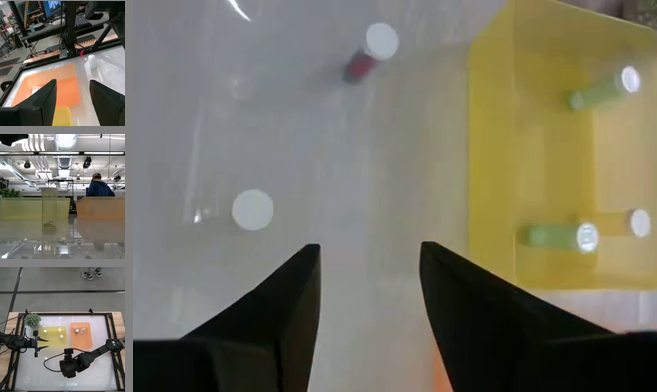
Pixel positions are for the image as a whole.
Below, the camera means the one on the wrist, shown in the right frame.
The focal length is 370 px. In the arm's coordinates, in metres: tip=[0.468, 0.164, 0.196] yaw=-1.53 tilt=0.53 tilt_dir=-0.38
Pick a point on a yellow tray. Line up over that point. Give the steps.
Yellow tray: pixel (573, 267)
Spot straight below the gripper: (300, 254)
Offset right in the image ≈ 0.282 m
Offset up in the image ≈ -0.013 m
Image right, in the arm's axes = (cos(yaw), sin(yaw)) = (cos(-1.53), sin(-1.53)) = (0.041, -0.999)
Image up, in the arm's axes = (-sin(yaw), cos(yaw)) = (0.999, 0.041)
Move = offset right · image right + offset up · image up = 0.282 · (0.041, -0.999) + (-0.013) · (0.999, 0.041) = (-0.001, -0.282) m
Goal = tip + move = (0.468, 0.164) + (-0.001, -0.282) = (0.467, -0.118) m
Length of the move = √((-0.001)² + (-0.282)²) = 0.282 m
Lined up already (within 0.02 m)? 0.282 ≥ 0.02, so no
